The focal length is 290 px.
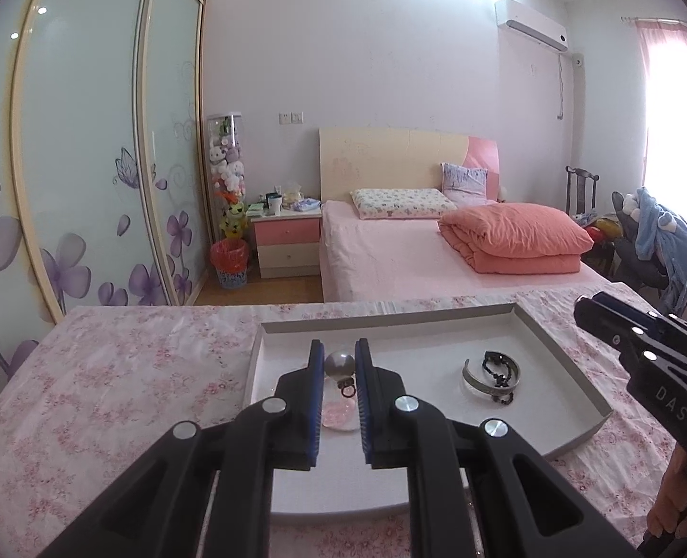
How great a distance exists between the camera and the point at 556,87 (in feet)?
6.084

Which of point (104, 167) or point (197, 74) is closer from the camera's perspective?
point (104, 167)

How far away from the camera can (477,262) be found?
118.0 cm

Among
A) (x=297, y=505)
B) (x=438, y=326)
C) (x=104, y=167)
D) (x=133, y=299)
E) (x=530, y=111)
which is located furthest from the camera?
(x=530, y=111)

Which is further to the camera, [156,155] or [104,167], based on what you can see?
[156,155]

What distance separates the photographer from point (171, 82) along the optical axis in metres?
1.228

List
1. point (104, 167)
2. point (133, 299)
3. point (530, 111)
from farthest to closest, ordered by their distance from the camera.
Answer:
point (530, 111)
point (133, 299)
point (104, 167)

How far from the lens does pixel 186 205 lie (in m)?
1.673

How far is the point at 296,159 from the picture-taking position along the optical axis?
202.5 centimetres

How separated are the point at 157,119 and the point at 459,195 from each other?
205.4cm

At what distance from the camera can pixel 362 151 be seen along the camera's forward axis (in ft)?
6.536

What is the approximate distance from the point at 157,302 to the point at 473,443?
1.620m

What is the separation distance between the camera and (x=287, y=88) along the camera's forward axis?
69.74 inches

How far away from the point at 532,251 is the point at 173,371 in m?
1.310

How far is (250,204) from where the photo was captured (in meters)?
2.124

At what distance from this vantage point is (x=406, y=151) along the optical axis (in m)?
2.022

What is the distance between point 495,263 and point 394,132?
52.76 inches

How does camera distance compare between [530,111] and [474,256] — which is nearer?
[474,256]

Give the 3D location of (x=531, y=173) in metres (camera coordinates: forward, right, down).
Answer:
(2.243, 1.804, -1.008)

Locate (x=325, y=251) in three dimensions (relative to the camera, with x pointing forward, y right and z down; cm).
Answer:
(164.3, -10.3, -15.4)

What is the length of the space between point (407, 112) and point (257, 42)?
4.180ft

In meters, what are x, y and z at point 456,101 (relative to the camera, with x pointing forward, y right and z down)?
(1.915, 0.912, -1.429)

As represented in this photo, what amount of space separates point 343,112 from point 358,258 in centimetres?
128.7
